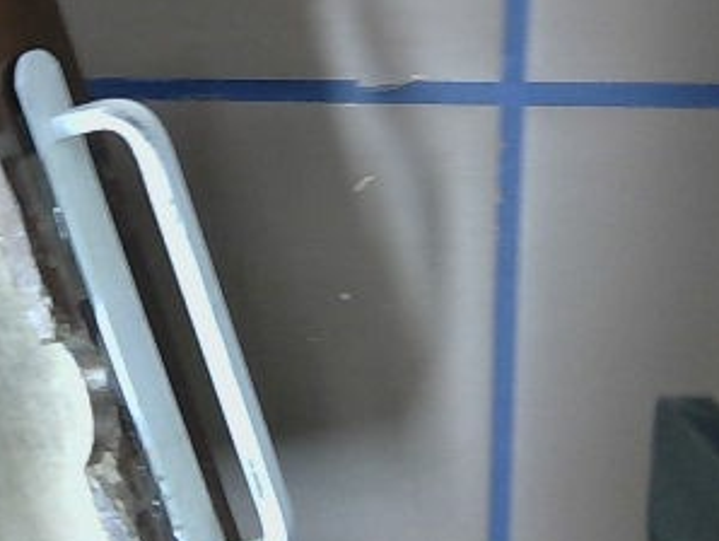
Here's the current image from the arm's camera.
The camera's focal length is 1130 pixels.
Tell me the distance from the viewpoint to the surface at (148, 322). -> approximately 0.361 m
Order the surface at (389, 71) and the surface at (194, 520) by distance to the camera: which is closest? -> the surface at (194, 520)
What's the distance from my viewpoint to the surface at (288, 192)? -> approximately 0.491 m
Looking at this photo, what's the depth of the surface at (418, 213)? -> approximately 0.484 m
